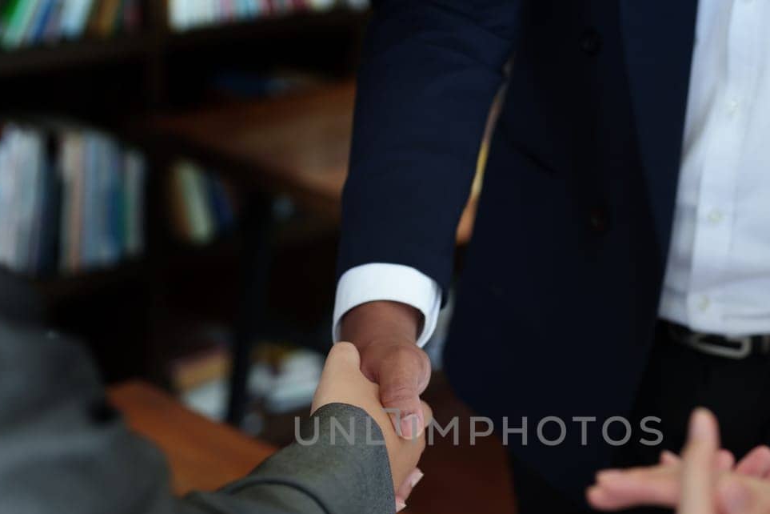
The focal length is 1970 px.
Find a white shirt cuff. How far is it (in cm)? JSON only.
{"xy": [388, 290], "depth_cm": 165.6}
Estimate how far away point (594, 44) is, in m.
1.672
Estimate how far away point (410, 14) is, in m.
1.755
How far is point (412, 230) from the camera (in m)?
1.678
